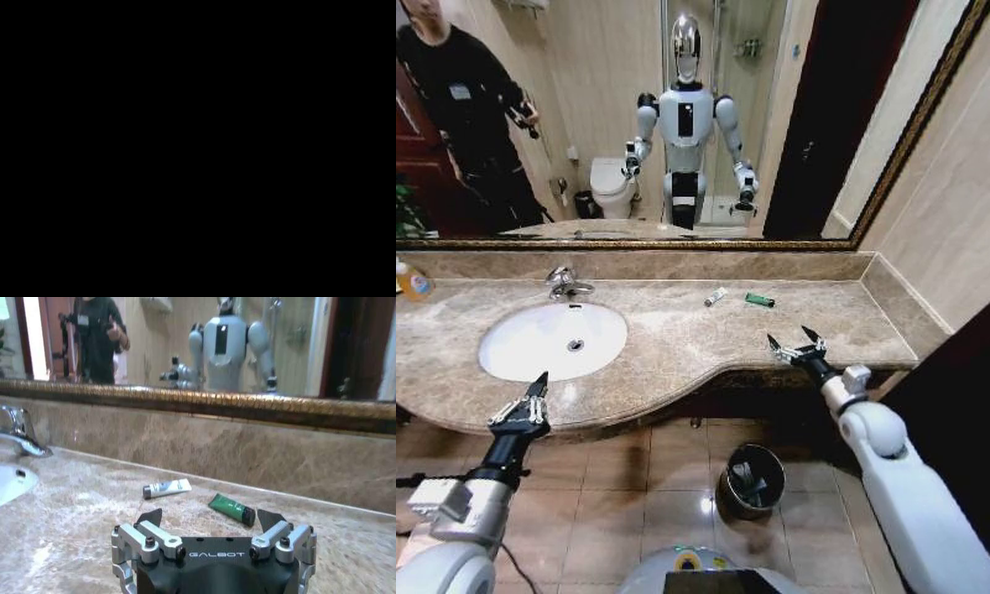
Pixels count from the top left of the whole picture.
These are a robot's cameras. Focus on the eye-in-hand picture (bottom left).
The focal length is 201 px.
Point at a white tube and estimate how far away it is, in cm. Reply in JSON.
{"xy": [166, 488], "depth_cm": 45.0}
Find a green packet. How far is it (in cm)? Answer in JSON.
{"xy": [231, 508], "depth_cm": 38.7}
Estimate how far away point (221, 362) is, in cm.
117.6
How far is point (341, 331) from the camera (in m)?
1.238
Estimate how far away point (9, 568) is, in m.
0.277
